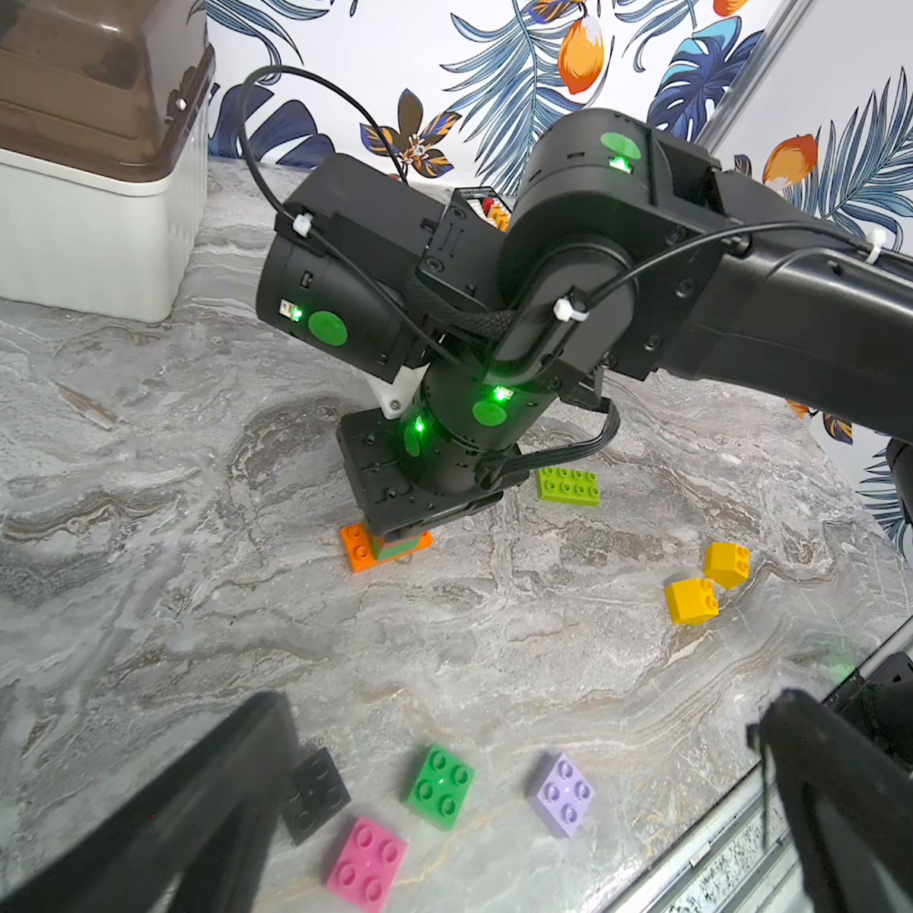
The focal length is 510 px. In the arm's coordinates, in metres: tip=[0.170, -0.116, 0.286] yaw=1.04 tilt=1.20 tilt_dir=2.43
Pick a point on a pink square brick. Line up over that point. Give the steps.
Pink square brick: pixel (364, 876)
Going straight down, the gripper lands at: (329, 831)
Gap right in the picture ~ 0.021 m
Gap up in the picture ~ -0.019 m
Picture right, in the arm's axes = (cos(yaw), sin(yaw)) = (cos(1.04), sin(1.04)) = (0.506, 0.862)
Picture up, in the arm's axes = (-sin(yaw), cos(yaw)) = (-0.862, 0.506)
Move = gap right * picture right + gap up * picture up = 0.021 * (0.506, 0.862) + (-0.019) * (-0.862, 0.506) = (0.027, 0.008) m
New position = tip + move = (0.170, -0.116) + (0.027, 0.008) = (0.197, -0.108) m
Length of the move = sqrt(0.027**2 + 0.008**2) = 0.028 m
Lined up before moving (within 0.02 m)? 0.028 >= 0.02, so no
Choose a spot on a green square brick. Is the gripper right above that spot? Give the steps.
Green square brick: pixel (445, 777)
Going straight down, the gripper lands at: (329, 831)
Gap right in the picture ~ 0.060 m
Gap up in the picture ~ 0.025 m
Picture right, in the arm's axes = (cos(yaw), sin(yaw)) = (cos(1.04), sin(1.04)) = (0.506, 0.862)
Picture up, in the arm's axes = (-sin(yaw), cos(yaw)) = (-0.862, 0.506)
Move = gap right * picture right + gap up * picture up = 0.060 * (0.506, 0.862) + 0.025 * (-0.862, 0.506) = (0.009, 0.064) m
New position = tip + move = (0.170, -0.116) + (0.009, 0.064) = (0.179, -0.052) m
Length of the move = sqrt(0.009**2 + 0.064**2) = 0.065 m
Lined up (within 0.02 m)? 0.065 >= 0.02, so no
